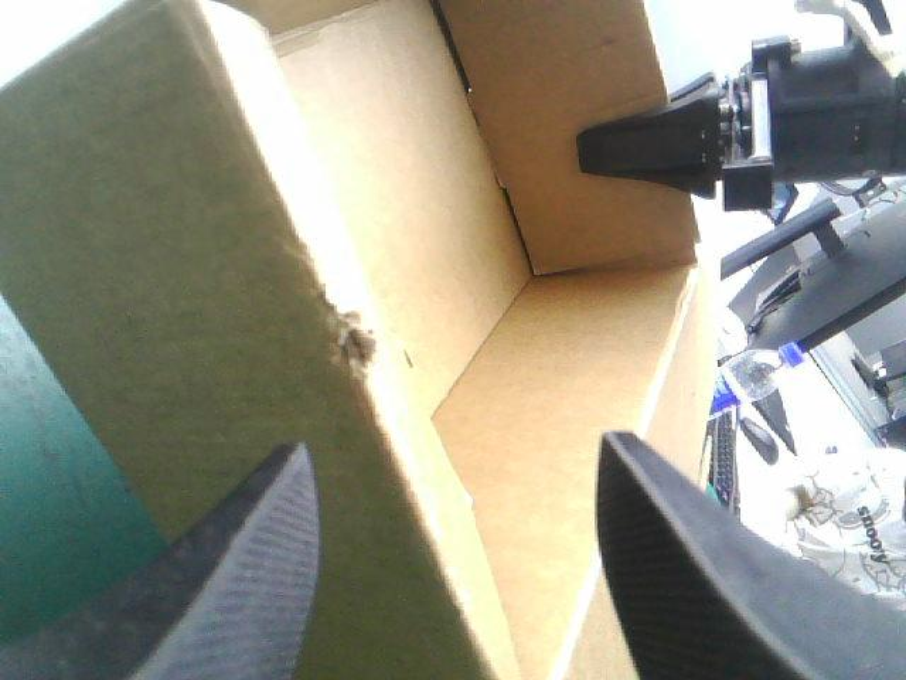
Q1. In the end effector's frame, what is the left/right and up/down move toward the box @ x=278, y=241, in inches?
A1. 1.1 in left; 1.6 in up

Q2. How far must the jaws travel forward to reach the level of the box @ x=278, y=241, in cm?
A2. 0.9 cm

